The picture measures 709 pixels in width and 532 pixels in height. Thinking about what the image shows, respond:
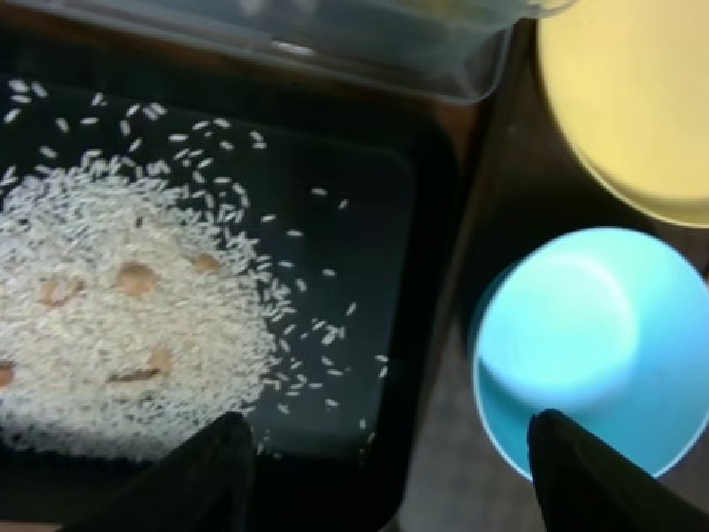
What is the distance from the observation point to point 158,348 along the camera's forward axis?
23.2cm

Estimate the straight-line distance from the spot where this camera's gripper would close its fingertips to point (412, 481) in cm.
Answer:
17.5

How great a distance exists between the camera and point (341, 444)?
245mm

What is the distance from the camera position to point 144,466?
236 mm

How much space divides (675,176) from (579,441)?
23.7 cm

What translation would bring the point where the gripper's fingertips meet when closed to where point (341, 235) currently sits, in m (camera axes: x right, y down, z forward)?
(-0.012, -0.049, 0.144)

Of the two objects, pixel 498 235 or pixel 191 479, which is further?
pixel 498 235

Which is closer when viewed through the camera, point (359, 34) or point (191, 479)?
point (191, 479)

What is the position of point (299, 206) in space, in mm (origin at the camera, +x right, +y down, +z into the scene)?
(-26, -29, 236)

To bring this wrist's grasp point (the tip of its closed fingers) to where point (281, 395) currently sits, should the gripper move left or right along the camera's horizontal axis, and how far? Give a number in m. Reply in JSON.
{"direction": "left", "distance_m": 0.042}

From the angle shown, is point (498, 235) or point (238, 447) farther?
point (498, 235)

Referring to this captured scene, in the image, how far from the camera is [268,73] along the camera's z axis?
0.229 m

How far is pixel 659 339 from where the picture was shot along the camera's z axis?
9.23 inches

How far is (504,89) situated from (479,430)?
178mm

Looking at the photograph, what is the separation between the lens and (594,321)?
0.248 m

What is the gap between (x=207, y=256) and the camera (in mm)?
233

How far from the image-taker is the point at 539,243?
9.75 inches

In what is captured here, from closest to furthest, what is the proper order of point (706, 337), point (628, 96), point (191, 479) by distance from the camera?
point (191, 479), point (706, 337), point (628, 96)

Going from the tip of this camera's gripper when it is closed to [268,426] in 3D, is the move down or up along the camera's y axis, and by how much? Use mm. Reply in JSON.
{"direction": "down", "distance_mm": 46}

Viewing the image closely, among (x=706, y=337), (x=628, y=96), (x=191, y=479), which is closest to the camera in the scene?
(x=191, y=479)

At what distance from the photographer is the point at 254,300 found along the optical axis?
0.776 feet

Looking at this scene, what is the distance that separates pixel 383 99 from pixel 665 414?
0.208m

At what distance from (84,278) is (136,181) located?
1.99 inches

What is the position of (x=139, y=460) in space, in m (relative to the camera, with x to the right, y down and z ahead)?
(-0.103, 0.093, 0.236)

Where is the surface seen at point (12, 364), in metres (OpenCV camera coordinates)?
(-0.155, 0.045, 0.228)

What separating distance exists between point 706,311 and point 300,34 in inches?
8.95

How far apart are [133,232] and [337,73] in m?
0.122
